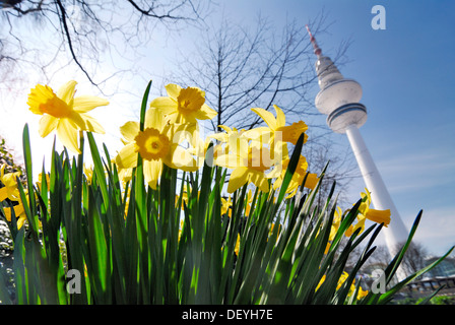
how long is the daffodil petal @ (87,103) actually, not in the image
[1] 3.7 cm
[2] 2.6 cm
1
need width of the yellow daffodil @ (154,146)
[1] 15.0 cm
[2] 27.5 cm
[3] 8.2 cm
3
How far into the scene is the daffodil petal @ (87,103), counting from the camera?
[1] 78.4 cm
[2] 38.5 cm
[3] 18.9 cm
2
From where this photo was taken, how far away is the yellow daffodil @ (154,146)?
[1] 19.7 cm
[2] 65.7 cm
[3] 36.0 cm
3
